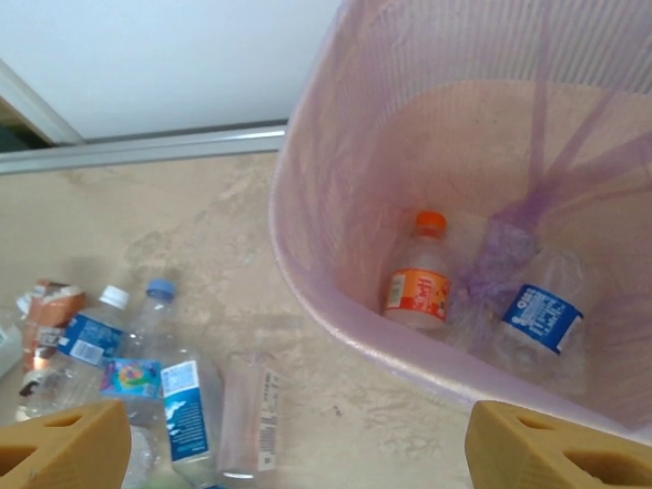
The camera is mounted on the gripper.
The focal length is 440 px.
Carrying the orange cap at x=430, y=222 to the blue label means a horizontal move to the right in the frame.
The way the blue label must go, vertically in the frame, to land at the orange cap at x=430, y=222 is up.
